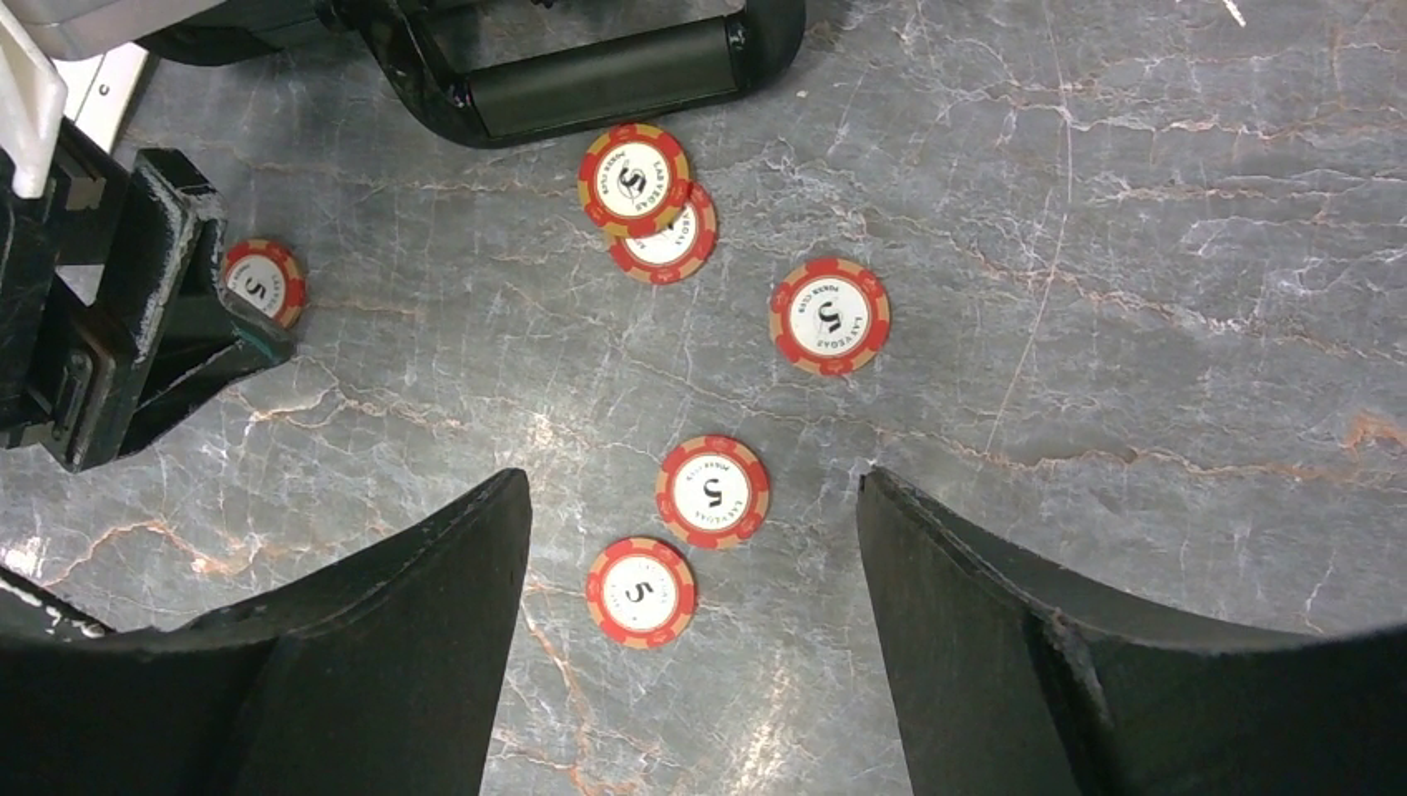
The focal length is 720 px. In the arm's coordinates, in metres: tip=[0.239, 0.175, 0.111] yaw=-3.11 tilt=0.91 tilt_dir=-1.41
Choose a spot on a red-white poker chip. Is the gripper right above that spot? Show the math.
Red-white poker chip: at (828, 299)
Going straight down, the gripper lands at: (741, 452)
Error right in the image ≈ 0.030 m
Error up in the image ≈ 0.052 m
Image right, in the arm's axes = (cos(yaw), sin(yaw)) = (cos(-3.11), sin(-3.11)) = (-1.000, -0.032)
Image up, in the arm's axes = (-sin(yaw), cos(yaw)) = (0.032, -1.000)
Move = error right × image right + error up × image up = 0.030 × (-1.000, -0.032) + 0.052 × (0.032, -1.000) = (-0.028, -0.053) m
Target = tip + move = (0.239, 0.175) + (-0.028, -0.053) = (0.211, 0.122) m
Distance to move = √((-0.028)² + (-0.053)²) = 0.060 m
Lined up (within 0.02 m)? 0.060 ≥ 0.02, so no
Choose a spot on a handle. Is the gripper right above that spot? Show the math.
Handle: at (691, 65)
Going straight down, the gripper lands at: (741, 452)
Error right in the image ≈ -0.014 m
Error up in the image ≈ 0.127 m
Image right, in the arm's axes = (cos(yaw), sin(yaw)) = (cos(-3.11), sin(-3.11)) = (-1.000, -0.032)
Image up, in the arm's axes = (-sin(yaw), cos(yaw)) = (0.032, -1.000)
Move = error right × image right + error up × image up = -0.014 × (-1.000, -0.032) + 0.127 × (0.032, -1.000) = (0.018, -0.127) m
Target = tip + move = (0.239, 0.175) + (0.018, -0.127) = (0.257, 0.048) m
Distance to move = √(0.018² + (-0.127)²) = 0.128 m
Lined up (within 0.02 m)? 0.128 ≥ 0.02, so no
